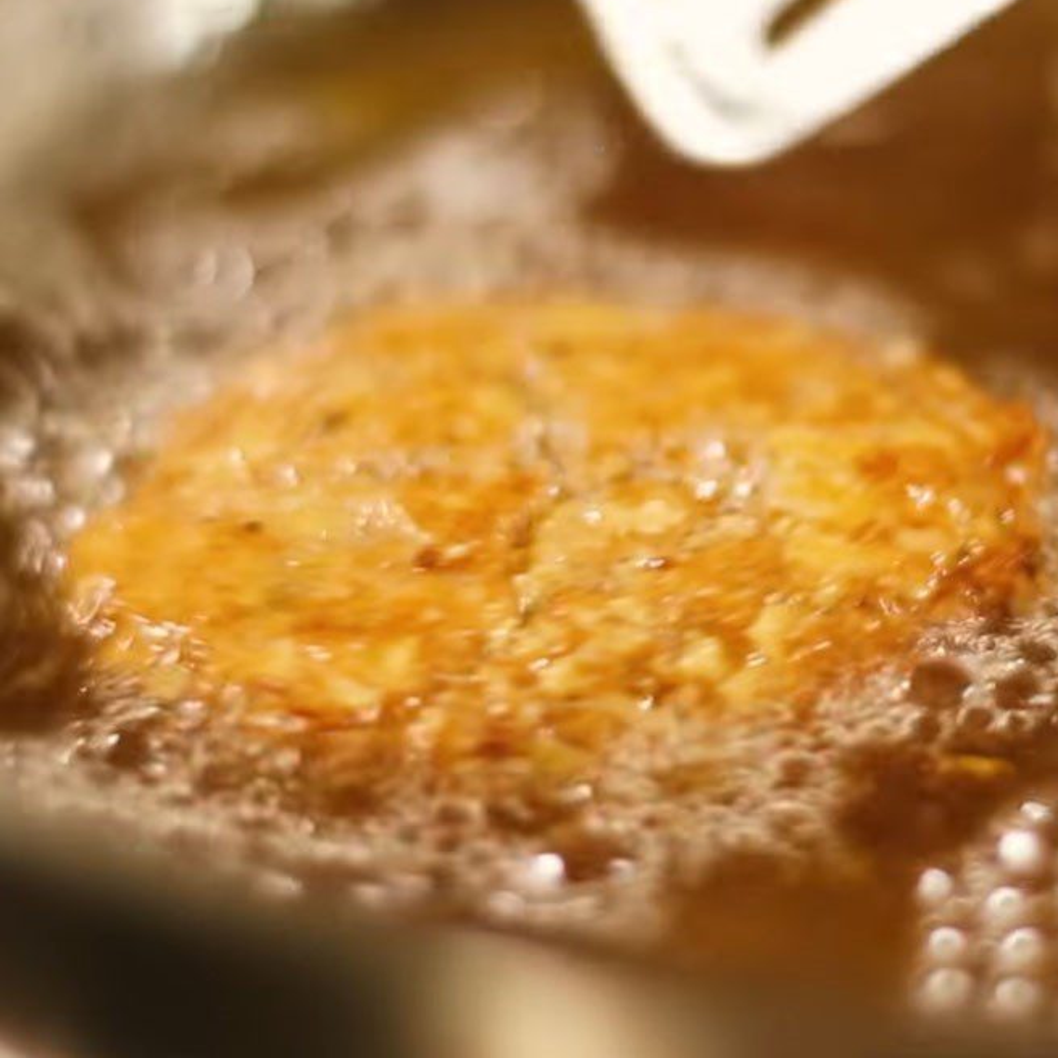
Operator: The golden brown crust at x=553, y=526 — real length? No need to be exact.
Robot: 0.09m
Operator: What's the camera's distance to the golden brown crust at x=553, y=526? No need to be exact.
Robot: 0.30m
